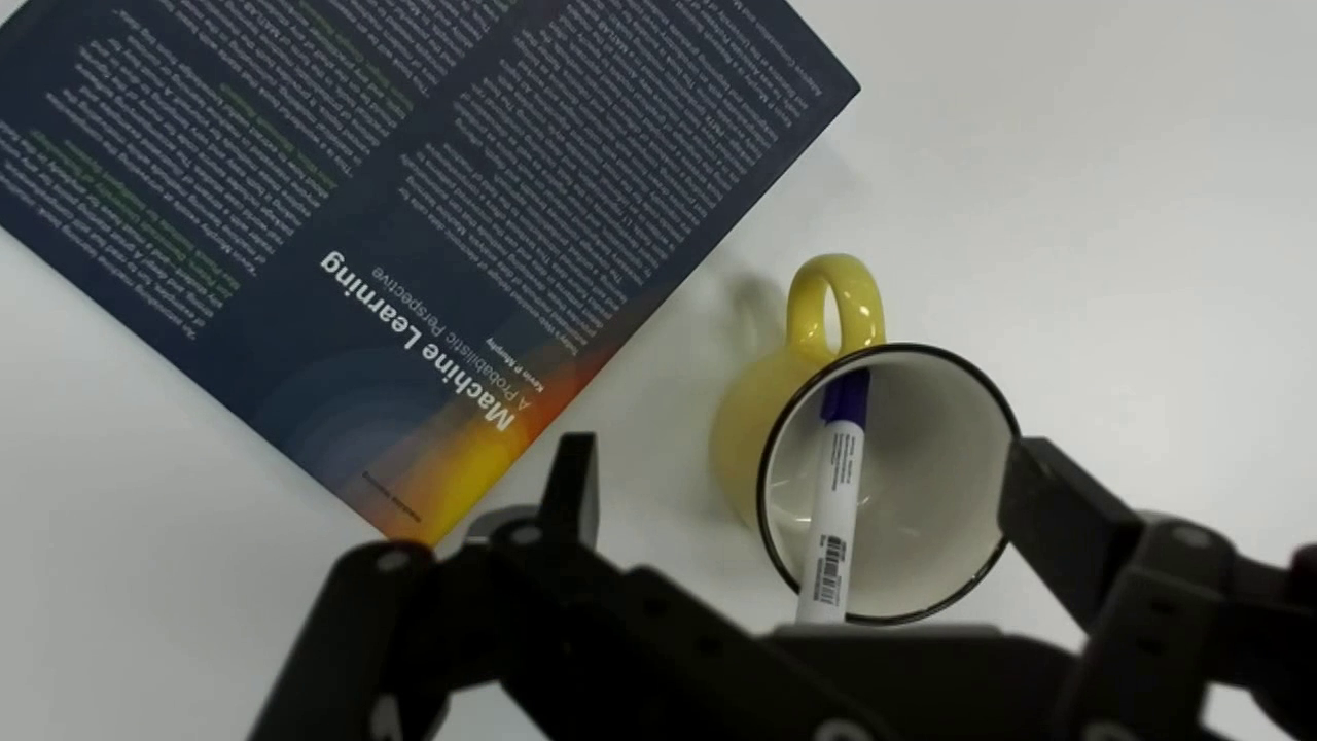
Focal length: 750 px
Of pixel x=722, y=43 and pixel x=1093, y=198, pixel x=1093, y=198 is lower.
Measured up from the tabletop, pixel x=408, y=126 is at 1.8 inches.
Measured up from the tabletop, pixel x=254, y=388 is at 1.8 inches.
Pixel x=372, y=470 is 1.8 inches above the tabletop.
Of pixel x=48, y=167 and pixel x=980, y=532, pixel x=980, y=532 is higher.
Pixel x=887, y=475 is 0.9 inches above the tabletop.
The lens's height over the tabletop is 12.4 inches.
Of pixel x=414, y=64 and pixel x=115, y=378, pixel x=414, y=64 is higher.
